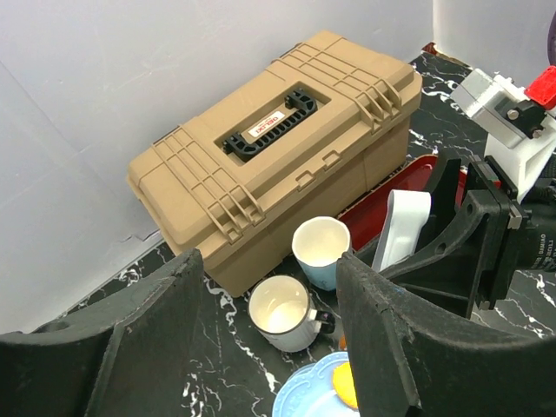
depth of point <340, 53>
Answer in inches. roughly 23.9 inches
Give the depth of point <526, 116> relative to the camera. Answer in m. roughly 0.205 metres
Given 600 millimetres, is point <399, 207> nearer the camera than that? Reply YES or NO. YES
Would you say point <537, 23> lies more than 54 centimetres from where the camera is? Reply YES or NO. YES
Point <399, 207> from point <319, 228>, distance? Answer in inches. roughly 11.7 inches
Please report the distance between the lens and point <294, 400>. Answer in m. roughly 0.325 metres
